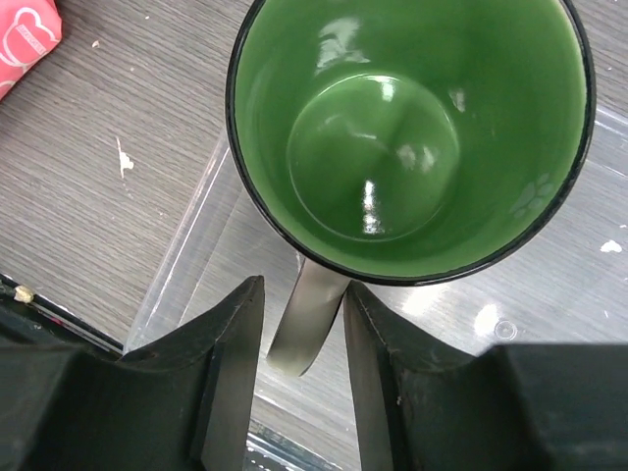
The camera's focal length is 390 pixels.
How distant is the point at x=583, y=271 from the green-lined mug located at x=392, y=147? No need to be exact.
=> 134mm
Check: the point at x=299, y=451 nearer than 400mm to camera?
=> Yep
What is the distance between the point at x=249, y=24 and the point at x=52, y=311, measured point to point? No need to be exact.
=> 215mm
